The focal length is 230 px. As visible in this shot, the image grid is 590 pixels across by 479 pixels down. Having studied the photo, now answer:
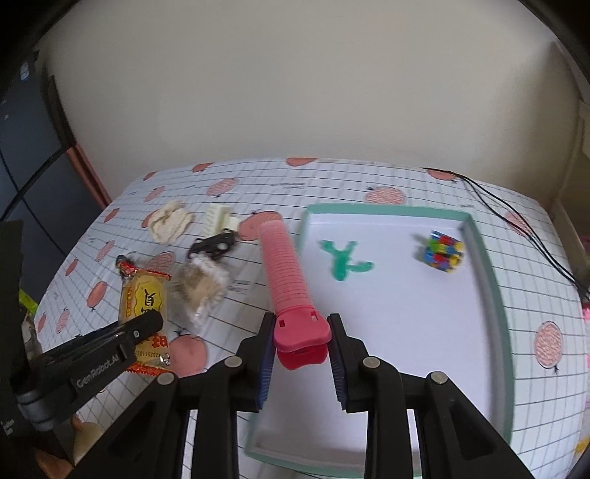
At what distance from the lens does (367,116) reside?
0.37m

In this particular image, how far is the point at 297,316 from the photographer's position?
11.3 cm

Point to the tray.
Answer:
(498,295)

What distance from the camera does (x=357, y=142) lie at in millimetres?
423

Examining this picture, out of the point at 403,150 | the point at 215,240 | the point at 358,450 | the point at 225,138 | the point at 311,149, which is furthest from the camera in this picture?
the point at 225,138

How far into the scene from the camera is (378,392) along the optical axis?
0.199ft

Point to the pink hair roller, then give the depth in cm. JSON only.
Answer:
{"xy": [284, 273], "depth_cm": 13.7}

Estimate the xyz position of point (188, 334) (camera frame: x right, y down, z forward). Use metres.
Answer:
(-0.133, 0.089, 0.240)

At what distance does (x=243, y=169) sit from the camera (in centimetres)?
48.1

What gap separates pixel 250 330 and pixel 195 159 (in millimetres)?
633

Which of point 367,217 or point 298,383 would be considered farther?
point 367,217

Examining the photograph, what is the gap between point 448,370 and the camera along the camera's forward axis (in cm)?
16.2

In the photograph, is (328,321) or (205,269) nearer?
(328,321)

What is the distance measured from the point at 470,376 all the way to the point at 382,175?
345 mm

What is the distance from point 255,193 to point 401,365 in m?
0.36

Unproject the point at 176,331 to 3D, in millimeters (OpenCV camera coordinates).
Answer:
(-154, 89, 245)

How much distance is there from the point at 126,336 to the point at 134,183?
838 millimetres

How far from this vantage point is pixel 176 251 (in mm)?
340

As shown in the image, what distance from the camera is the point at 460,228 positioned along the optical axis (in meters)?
0.26
